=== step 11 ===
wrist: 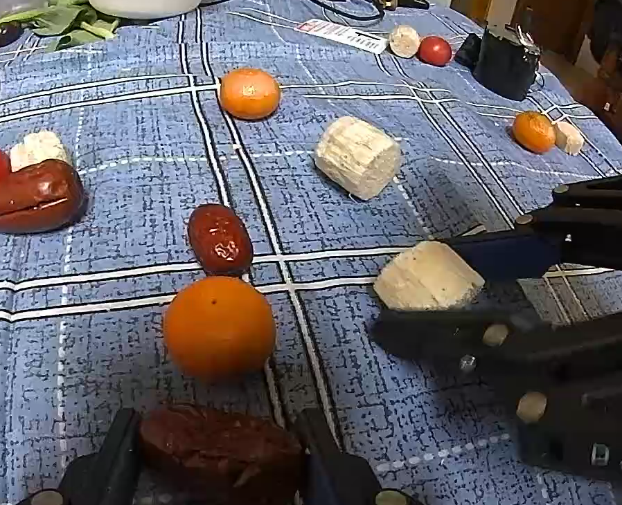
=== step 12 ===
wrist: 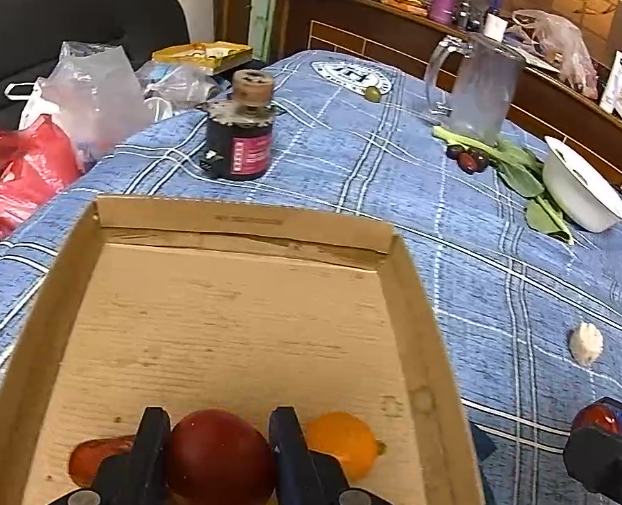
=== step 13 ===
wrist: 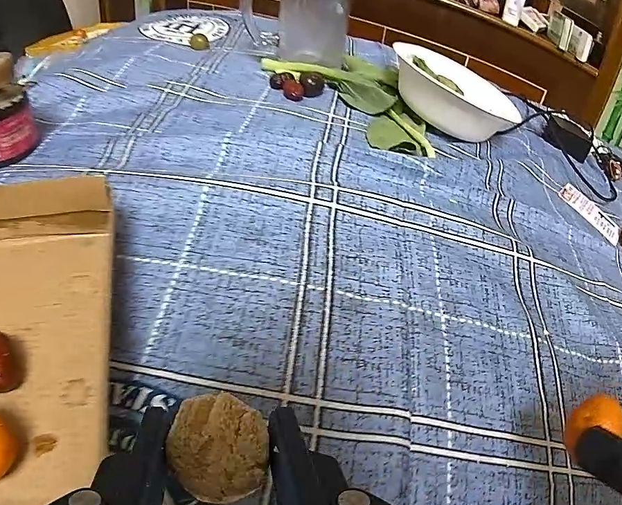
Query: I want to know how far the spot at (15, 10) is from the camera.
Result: 0.864 m.
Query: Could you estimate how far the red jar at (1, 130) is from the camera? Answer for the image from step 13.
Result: 0.255 m.
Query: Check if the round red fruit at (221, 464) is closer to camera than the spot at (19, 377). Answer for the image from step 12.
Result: Yes.
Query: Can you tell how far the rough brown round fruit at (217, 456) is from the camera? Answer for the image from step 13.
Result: 0.095 m.
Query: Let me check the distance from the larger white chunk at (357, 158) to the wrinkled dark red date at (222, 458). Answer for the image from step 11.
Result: 0.135 m.
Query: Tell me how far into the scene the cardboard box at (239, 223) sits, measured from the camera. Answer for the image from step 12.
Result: 0.272 m.
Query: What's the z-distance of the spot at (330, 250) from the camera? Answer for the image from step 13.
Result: 0.263 m.
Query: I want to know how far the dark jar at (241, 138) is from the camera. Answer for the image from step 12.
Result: 0.333 m.
